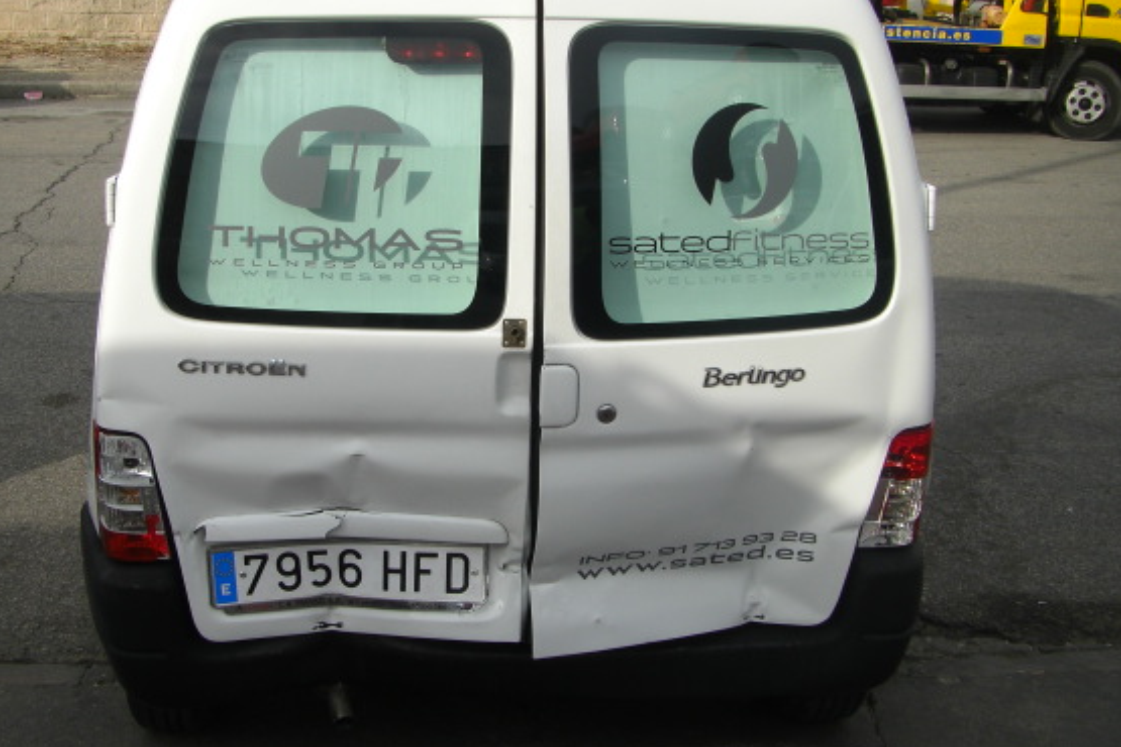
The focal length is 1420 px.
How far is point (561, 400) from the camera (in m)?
2.62
